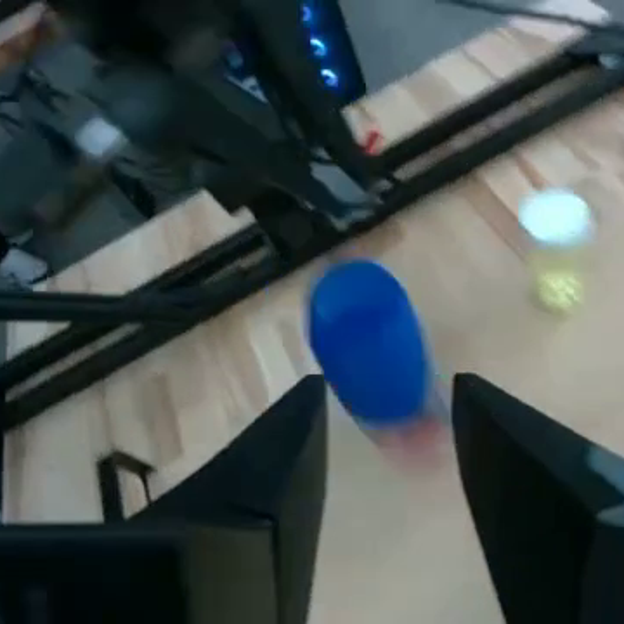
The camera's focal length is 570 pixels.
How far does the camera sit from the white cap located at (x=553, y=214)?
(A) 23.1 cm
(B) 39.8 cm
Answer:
A
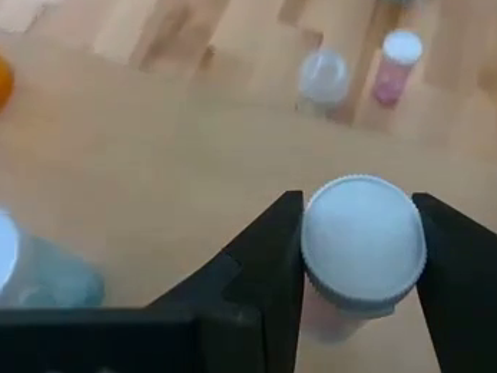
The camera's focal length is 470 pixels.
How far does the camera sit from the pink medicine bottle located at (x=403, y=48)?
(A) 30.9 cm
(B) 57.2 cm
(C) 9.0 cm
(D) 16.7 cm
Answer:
A
